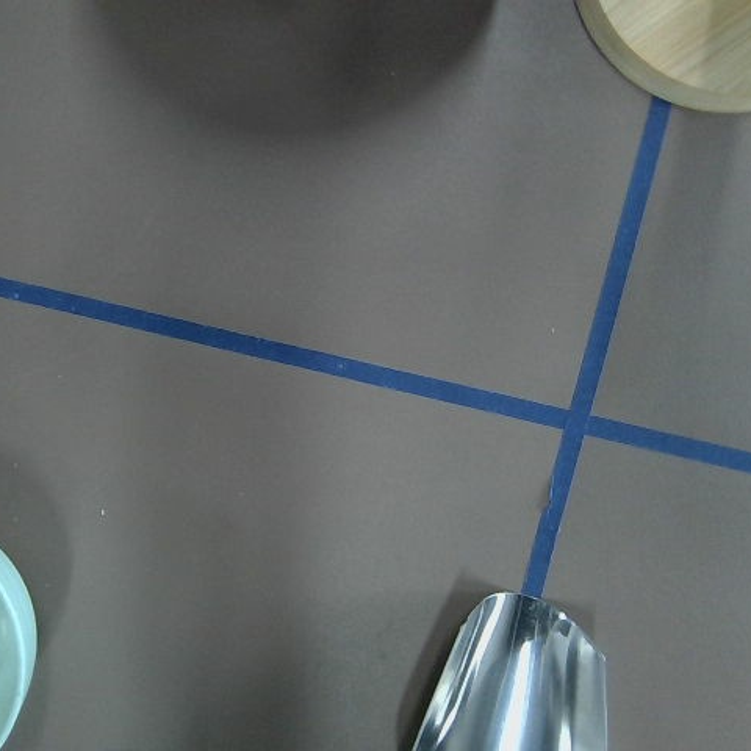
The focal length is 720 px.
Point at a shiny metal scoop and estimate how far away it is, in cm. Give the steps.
Location: (520, 687)
Edges: (443, 671), (604, 671)
Apparent span = 604 - 443 = 161 px
Physical span: about 7.7 cm
Depth = focal length * physical span / apparent span = 720 * 7.7 / 161 = 34.4 cm
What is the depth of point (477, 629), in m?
0.348
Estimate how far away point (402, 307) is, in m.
0.357
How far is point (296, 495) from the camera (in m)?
0.365
